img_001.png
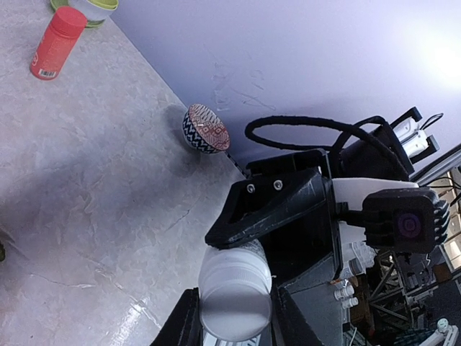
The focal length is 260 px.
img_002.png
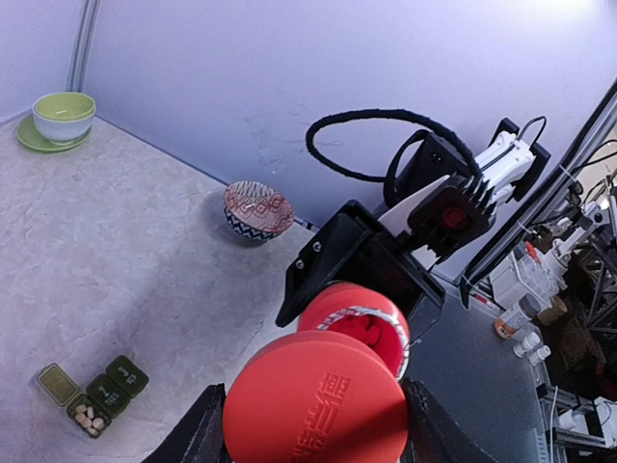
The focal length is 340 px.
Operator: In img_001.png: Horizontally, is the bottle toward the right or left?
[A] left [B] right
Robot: [A]
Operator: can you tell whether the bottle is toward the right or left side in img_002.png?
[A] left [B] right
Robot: [B]
